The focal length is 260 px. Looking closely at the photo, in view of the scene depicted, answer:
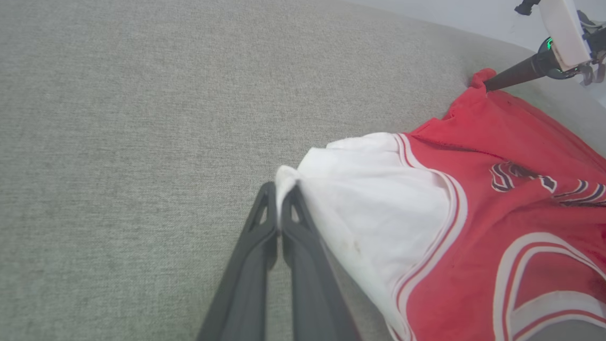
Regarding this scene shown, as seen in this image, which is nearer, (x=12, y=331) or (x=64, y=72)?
(x=12, y=331)

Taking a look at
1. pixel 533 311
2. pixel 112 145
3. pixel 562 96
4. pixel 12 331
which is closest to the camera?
pixel 12 331

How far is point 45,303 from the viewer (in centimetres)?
11.3

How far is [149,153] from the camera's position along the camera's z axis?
0.524ft

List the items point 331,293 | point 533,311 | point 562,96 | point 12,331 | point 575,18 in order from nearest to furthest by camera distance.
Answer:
point 331,293 < point 12,331 < point 533,311 < point 575,18 < point 562,96

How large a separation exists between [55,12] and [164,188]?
20.7 cm

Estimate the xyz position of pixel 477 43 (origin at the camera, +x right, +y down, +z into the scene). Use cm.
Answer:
(26.7, -19.4, 39.8)

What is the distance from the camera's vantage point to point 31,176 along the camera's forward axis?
135 mm

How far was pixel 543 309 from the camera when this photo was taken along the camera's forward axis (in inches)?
7.41

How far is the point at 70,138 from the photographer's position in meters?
0.151

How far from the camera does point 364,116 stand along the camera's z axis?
0.229 meters

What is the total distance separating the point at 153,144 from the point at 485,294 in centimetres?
24.1

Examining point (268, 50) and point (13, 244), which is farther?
point (268, 50)

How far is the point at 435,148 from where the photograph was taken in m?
0.226

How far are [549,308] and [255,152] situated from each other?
245 mm

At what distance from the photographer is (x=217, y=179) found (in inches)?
6.47

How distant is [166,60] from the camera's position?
205mm

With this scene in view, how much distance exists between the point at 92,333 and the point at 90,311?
0.033ft

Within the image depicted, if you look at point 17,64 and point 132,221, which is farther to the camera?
point 17,64

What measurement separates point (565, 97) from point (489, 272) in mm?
377

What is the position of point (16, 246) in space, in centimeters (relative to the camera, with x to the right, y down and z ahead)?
(-14.4, 3.8, 11.9)

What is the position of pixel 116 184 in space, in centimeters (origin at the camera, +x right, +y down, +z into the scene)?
(-10.8, 0.8, 14.6)

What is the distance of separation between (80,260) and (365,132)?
205 mm
